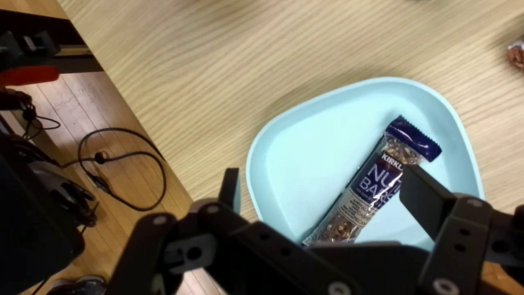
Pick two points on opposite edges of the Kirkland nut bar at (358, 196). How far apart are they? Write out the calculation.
Physical span: about 14.2 cm
Endpoints: (312, 243), (421, 132)
Span in pixels = sqrt((421 - 312)^2 + (243 - 132)^2) = 156 px
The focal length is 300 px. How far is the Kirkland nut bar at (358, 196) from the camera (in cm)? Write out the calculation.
Distance = focal length * physical span / span in pixels = 300 * 14.2 / 156 = 27.3 cm
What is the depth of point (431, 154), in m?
0.253
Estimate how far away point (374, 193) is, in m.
0.264
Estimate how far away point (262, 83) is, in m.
0.283
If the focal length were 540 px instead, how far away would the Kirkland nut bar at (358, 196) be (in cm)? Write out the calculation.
Distance = focal length * physical span / span in pixels = 540 * 14.2 / 156 = 49.2 cm
